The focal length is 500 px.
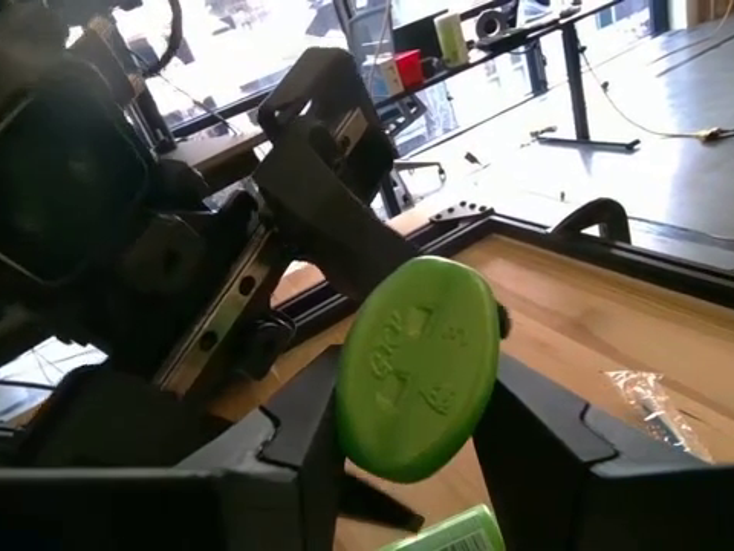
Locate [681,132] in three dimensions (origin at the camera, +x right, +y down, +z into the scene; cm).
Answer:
(171.7, -78.2, 267.4)

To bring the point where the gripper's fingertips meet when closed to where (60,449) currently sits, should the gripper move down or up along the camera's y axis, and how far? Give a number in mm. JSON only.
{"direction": "down", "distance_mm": 23}

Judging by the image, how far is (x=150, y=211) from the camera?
14.7 centimetres

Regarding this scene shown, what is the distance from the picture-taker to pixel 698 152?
2.460 m

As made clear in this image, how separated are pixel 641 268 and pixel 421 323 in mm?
416

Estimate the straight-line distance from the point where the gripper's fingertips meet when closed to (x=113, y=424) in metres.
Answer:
0.073

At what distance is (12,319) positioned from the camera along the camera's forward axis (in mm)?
719

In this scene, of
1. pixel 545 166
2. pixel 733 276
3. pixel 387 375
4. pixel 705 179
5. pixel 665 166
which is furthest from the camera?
pixel 545 166

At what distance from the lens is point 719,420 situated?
11.58 inches

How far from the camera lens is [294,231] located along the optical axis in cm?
15.1

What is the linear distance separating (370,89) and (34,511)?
7.617ft

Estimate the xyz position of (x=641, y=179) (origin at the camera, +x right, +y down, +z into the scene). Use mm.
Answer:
(1351, -471, 2416)

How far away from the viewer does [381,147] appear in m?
0.194

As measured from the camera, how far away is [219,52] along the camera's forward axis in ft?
9.894

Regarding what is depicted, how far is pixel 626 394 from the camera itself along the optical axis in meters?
0.318

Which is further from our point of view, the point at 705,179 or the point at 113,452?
the point at 705,179

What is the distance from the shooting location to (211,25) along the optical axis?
295.5 cm

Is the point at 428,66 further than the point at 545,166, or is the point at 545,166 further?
the point at 545,166

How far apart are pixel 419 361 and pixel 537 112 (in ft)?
13.291

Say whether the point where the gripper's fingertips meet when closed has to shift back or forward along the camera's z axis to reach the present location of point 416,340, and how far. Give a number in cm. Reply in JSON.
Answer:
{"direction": "back", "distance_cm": 2.8}

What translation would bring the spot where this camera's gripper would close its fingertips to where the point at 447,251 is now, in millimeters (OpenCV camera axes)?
(84, -46, 471)

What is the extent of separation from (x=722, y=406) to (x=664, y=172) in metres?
2.503

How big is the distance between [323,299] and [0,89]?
1.561 ft

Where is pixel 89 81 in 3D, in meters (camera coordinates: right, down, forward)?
(-0.070, -0.049, 0.123)

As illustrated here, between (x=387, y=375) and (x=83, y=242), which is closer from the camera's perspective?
(x=387, y=375)

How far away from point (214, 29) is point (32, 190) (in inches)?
130.25

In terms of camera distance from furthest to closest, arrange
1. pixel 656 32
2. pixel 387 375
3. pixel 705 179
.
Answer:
1. pixel 656 32
2. pixel 705 179
3. pixel 387 375
